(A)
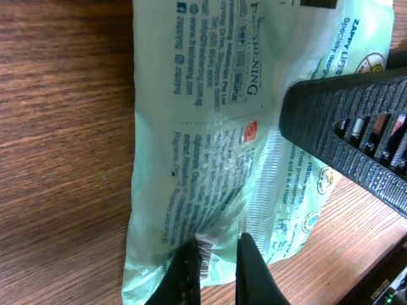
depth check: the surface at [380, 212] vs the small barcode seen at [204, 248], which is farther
The surface at [380, 212].

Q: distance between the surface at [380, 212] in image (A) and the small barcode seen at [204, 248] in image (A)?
About 26.1 cm.

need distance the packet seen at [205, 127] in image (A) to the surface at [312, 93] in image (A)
About 3.2 cm.

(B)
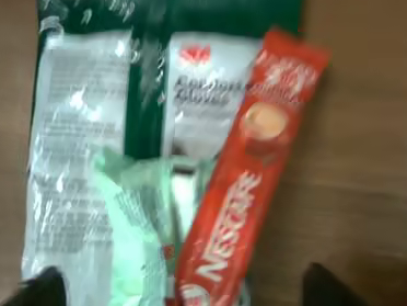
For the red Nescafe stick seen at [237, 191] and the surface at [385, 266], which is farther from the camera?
The surface at [385, 266].

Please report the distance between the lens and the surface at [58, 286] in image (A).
About 8.9 cm.

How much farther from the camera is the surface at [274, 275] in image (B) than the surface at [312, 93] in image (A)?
11.8 cm.

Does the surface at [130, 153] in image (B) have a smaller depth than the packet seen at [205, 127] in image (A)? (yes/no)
No.

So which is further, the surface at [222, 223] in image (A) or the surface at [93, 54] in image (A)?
The surface at [222, 223] in image (A).

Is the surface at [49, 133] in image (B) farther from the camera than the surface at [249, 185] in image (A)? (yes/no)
Yes.

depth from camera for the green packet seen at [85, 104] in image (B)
About 18.4 cm.

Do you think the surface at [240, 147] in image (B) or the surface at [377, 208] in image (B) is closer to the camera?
The surface at [240, 147] in image (B).

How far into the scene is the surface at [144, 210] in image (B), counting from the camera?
About 15.5 cm.

